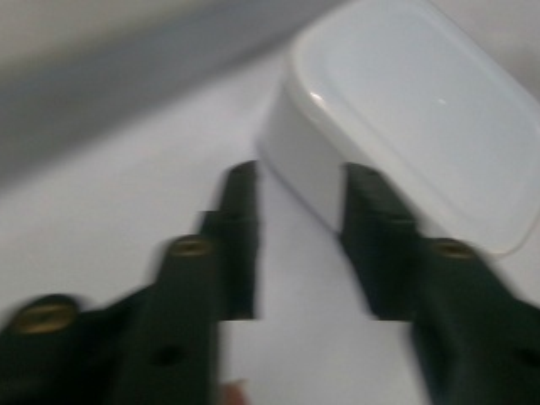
The range from the camera to pixel (10, 201) is 5.9 inches.
Pixel (232, 95) lies at roughly 8.1 inches from the camera.
In this image, the depth of pixel (9, 286) is roughly 5.4 inches.
